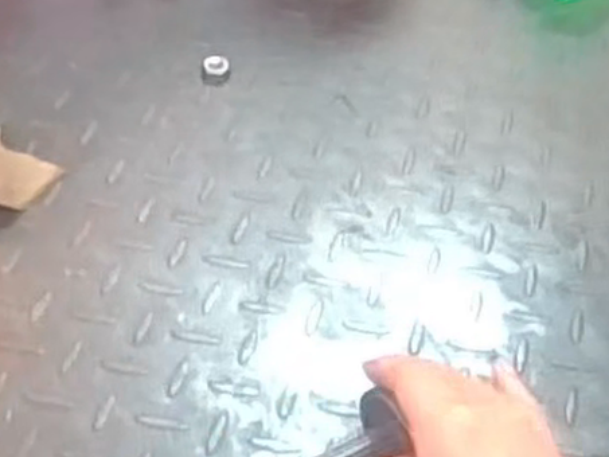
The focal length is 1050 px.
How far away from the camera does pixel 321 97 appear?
69.4 centimetres

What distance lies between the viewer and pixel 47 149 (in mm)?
641

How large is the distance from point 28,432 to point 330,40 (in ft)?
1.210

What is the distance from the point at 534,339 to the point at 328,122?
0.205 meters

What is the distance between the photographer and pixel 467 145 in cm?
67.0

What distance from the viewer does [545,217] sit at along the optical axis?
0.624m

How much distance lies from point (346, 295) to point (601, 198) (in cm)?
18.5

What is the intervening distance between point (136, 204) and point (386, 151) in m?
0.160

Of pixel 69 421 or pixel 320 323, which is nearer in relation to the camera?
pixel 69 421

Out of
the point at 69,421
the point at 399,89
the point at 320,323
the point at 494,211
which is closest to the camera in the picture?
the point at 69,421

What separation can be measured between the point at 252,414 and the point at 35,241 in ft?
0.547

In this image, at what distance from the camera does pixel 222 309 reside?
1.828 ft

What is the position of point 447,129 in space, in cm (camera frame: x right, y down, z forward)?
(9.3, -6.4, 68.0)

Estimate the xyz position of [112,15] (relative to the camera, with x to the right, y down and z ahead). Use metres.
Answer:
(-0.137, -0.152, 0.768)

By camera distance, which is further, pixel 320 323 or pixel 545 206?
pixel 545 206

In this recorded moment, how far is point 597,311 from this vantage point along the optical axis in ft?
1.879

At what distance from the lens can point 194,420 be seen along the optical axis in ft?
1.661

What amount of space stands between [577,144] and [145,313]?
306 millimetres

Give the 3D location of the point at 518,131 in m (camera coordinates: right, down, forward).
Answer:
(0.140, -0.064, 0.684)

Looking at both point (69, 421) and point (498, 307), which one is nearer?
point (69, 421)

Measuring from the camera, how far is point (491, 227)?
0.615m

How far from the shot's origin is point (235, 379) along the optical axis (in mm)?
525

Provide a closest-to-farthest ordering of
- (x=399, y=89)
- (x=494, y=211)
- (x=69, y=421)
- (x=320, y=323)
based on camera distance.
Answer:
(x=69, y=421) → (x=320, y=323) → (x=494, y=211) → (x=399, y=89)
